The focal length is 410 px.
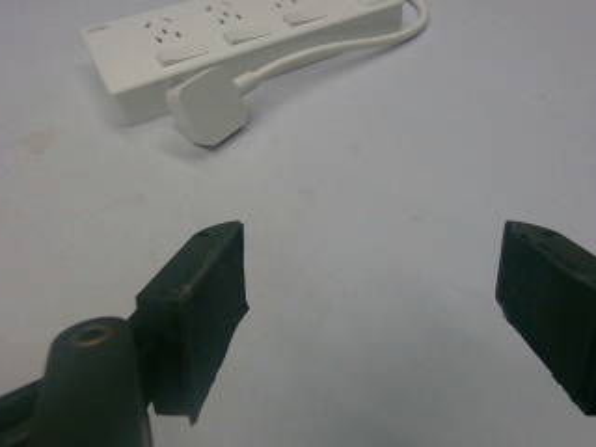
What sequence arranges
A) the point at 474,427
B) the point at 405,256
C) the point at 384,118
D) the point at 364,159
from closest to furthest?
1. the point at 474,427
2. the point at 405,256
3. the point at 364,159
4. the point at 384,118

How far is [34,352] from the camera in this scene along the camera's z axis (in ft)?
0.570

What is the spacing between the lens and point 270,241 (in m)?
0.198

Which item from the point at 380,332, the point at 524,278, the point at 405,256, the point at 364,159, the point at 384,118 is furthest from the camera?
the point at 384,118

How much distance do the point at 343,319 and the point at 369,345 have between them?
15 millimetres

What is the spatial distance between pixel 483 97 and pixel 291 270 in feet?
0.577

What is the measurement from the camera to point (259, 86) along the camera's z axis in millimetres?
278

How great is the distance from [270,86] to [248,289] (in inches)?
6.06

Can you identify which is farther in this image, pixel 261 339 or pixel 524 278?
pixel 261 339

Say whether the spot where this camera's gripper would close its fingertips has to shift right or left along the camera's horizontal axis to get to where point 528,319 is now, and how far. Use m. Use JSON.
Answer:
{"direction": "right", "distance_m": 0.030}

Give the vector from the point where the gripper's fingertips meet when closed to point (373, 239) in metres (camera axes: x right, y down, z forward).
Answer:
(0.018, 0.001, 0.083)

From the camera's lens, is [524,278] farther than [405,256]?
No

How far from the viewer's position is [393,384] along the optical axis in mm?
153

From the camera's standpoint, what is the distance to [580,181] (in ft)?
0.678

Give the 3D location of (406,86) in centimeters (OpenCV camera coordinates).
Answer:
(7.4, -9.2, 26.7)

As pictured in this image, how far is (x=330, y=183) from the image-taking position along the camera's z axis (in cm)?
21.9

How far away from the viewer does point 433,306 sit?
17.1 cm

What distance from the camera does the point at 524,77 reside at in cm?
26.5

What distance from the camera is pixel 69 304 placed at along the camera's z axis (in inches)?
7.32

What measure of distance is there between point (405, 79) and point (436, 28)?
0.075m

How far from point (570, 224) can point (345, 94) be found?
15.5 cm

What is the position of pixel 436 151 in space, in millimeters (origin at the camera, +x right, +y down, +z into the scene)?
(80, -41, 227)

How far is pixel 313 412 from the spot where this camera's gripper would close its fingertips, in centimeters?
7.6

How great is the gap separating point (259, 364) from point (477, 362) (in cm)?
8.7

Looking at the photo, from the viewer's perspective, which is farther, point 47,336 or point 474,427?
point 47,336

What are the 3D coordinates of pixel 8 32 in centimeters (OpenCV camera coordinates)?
(-23.0, -15.3, 34.4)

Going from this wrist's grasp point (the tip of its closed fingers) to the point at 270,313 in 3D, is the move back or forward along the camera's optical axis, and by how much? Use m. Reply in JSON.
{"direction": "forward", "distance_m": 0.064}
